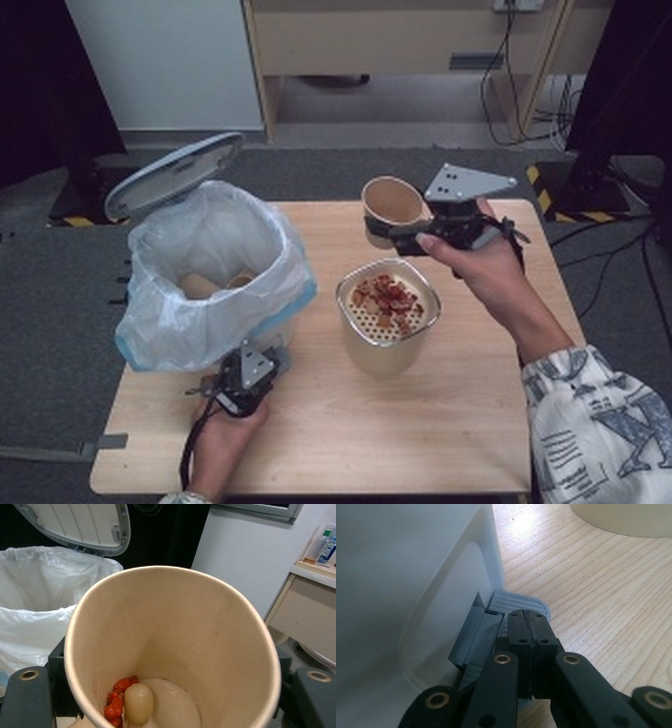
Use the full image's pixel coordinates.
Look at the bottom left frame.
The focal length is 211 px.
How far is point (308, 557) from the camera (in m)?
1.186
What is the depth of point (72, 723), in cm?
35.8
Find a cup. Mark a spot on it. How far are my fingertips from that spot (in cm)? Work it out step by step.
Where the fingertips would meet: at (155, 631), depth ≈ 11.2 cm
Cup: at (166, 649), depth ≈ 14.2 cm
Ahead = object depth − fingertip depth = 14.2 − 11.2 = 3.0 cm
Right of the fingertips ≈ 1.0 cm
Down from the fingertips ≈ 1.3 cm
Total distance = √(ahead² + right² + down²) = √(3.0² + 1.0² + 1.3²) = 3.4 cm
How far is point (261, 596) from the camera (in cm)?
136.0
